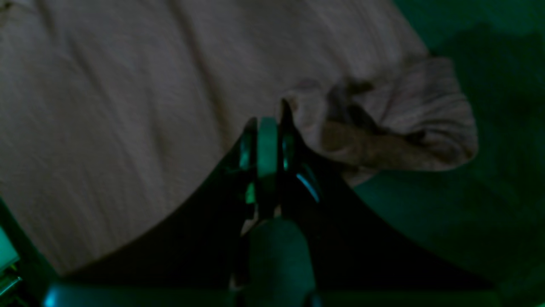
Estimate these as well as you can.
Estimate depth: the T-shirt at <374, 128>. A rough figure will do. 5 inches
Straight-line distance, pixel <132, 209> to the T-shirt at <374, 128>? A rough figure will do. 10 inches
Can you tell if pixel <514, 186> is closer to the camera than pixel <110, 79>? yes
